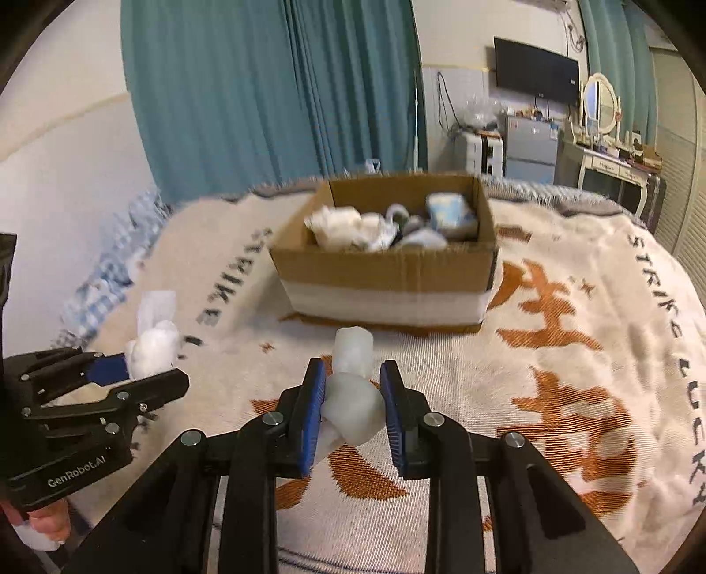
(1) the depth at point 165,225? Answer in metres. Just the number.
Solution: 0.463
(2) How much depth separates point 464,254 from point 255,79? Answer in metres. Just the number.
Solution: 0.913
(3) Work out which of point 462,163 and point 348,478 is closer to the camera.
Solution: point 348,478
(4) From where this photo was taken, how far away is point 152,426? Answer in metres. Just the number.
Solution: 0.227
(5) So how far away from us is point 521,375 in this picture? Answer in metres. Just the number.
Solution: 0.205
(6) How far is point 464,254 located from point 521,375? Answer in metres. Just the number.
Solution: 0.123
